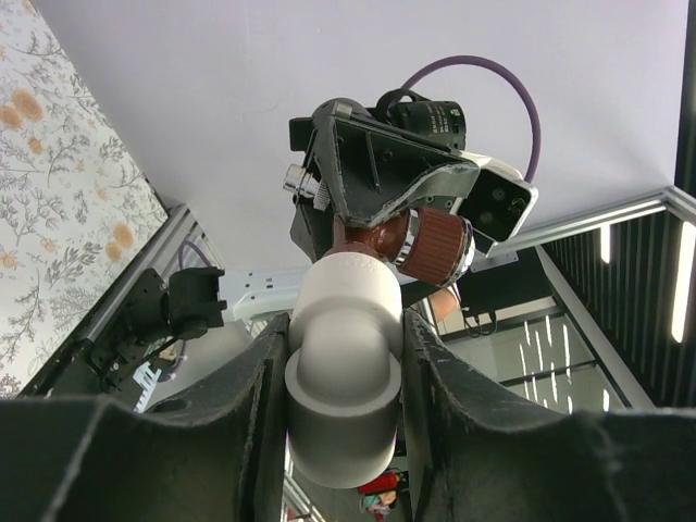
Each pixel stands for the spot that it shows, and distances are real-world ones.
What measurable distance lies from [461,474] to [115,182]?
0.732m

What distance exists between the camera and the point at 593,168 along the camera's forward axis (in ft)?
2.651

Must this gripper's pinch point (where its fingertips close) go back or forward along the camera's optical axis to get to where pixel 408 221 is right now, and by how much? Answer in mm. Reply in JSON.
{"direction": "forward", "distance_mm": 60}

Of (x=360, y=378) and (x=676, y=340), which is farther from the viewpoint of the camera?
(x=676, y=340)

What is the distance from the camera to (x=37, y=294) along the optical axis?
18.80 inches

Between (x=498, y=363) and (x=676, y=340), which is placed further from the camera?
(x=498, y=363)

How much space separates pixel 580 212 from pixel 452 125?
0.657 metres

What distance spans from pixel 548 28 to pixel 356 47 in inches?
12.19

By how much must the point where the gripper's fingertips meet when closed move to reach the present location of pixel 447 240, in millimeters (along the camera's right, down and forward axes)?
(47, -30, 59)

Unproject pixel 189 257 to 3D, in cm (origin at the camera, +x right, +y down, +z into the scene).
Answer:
(-30.8, -0.9, 79.5)

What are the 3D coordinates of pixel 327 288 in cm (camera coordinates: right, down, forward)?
(-0.8, 0.8, 13.0)

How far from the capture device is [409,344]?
0.359 ft

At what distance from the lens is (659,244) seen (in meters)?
3.159

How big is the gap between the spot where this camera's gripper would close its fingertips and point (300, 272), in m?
0.464

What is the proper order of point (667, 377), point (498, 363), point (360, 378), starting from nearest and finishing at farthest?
point (360, 378) → point (667, 377) → point (498, 363)

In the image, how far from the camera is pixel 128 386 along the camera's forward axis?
561mm

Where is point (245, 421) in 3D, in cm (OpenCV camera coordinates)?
(-1.8, 2.7, 7.1)

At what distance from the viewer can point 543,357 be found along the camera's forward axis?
15.839 feet

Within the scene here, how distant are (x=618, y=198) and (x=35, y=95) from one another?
0.995 meters

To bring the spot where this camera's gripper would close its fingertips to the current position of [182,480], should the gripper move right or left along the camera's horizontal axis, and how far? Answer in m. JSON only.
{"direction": "left", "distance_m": 0.020}

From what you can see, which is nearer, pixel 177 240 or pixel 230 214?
pixel 177 240

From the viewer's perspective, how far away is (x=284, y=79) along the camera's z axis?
0.717 m

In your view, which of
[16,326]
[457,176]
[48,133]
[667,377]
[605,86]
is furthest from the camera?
[667,377]

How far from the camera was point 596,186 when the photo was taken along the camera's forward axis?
83.1cm

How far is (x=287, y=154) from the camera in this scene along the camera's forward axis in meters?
0.793

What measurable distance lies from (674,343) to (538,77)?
3384 millimetres

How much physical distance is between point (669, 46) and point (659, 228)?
3.001 meters
